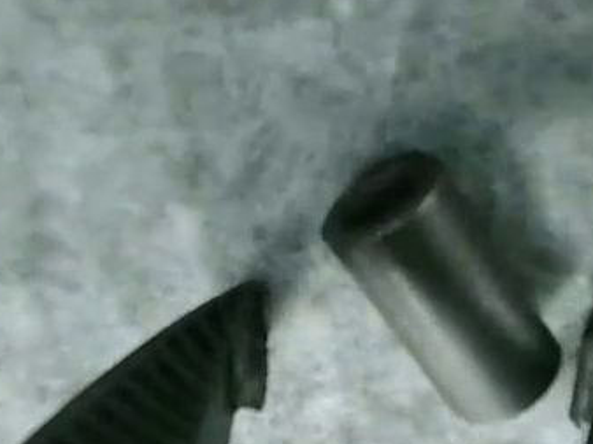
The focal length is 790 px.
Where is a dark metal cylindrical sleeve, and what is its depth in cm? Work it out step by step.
Position in the image: (442, 286)
Endpoints: (364, 169), (537, 399)
Size in the image = sqrt((537 - 364)^2 + (399 - 169)^2) = 288 px
True size: about 3.9 cm
Depth = focal length * true size / size in the image = 790 * 3.9 / 288 = 10.7 cm
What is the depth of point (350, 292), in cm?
11.1
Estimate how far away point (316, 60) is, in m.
0.094
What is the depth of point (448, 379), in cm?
10.4
